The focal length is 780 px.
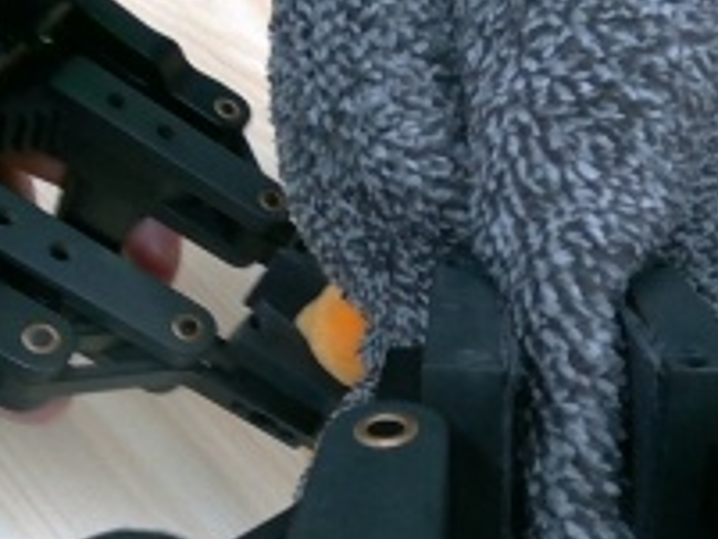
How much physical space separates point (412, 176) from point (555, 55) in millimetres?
22

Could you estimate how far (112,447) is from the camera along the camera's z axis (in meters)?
0.239

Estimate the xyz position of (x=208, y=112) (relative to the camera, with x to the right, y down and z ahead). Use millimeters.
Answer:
(-32, -34, 175)

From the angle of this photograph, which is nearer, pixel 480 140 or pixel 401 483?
pixel 401 483

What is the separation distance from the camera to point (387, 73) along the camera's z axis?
96 mm

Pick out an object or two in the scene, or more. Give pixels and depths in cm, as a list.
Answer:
- grey cloth (548, 98): 8.6 cm

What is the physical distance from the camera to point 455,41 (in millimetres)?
96

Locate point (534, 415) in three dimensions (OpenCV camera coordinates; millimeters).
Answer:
(19, 16, 84)

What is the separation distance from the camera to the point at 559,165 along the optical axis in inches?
3.36

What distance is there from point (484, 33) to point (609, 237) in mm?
29

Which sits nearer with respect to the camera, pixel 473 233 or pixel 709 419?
pixel 709 419

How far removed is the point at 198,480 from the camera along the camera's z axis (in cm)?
23.1

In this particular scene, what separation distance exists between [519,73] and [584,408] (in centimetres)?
3.9

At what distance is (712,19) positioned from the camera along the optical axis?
8.5 cm

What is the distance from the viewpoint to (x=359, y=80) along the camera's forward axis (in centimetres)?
9.7

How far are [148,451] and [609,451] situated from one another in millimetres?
182

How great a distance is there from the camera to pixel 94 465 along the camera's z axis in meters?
0.237

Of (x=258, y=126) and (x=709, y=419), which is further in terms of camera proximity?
(x=258, y=126)
